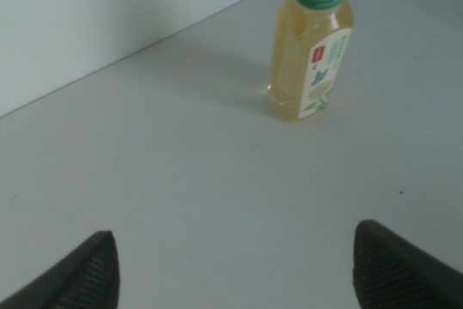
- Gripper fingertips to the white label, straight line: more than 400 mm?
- Nope.
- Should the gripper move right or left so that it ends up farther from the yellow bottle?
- Left.
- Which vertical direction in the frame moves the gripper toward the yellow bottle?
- Up.
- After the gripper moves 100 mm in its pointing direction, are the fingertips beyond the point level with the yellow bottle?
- Nope.
